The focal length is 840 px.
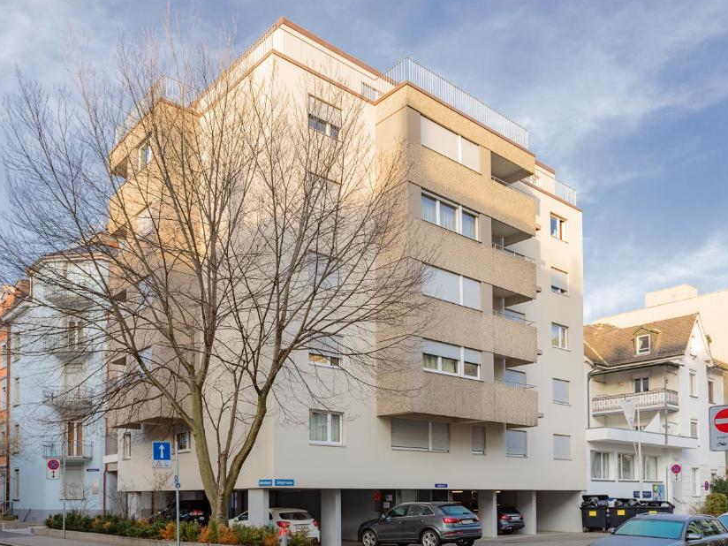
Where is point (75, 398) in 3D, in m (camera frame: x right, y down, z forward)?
(-8.50, 3.71, 24.55)

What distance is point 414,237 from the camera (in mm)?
28223

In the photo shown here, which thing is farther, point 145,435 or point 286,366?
point 145,435

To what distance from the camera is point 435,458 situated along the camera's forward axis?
30.3 metres

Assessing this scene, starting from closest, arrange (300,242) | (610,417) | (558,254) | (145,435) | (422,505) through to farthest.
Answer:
(300,242) → (422,505) → (145,435) → (558,254) → (610,417)

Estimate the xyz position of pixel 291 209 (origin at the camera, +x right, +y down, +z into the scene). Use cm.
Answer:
(-192, -168, 2234)

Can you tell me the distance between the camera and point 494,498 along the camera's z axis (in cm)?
3277

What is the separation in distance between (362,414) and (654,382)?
92.4 feet

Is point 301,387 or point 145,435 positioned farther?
point 145,435

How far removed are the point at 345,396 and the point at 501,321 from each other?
790 centimetres

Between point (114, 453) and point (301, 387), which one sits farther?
point (114, 453)

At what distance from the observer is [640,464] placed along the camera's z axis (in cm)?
3903

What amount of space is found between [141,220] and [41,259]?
4493 millimetres

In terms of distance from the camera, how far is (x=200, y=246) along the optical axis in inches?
946

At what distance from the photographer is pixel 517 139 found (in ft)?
122

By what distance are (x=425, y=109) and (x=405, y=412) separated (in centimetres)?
1066

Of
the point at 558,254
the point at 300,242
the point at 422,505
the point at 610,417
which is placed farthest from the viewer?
the point at 610,417

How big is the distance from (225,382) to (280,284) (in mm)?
4949

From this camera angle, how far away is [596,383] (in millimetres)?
51954

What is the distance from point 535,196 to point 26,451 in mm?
30209

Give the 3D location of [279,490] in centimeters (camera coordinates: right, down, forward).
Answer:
(-301, 776, 2996)

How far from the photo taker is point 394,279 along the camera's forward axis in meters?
23.5

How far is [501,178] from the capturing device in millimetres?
36572
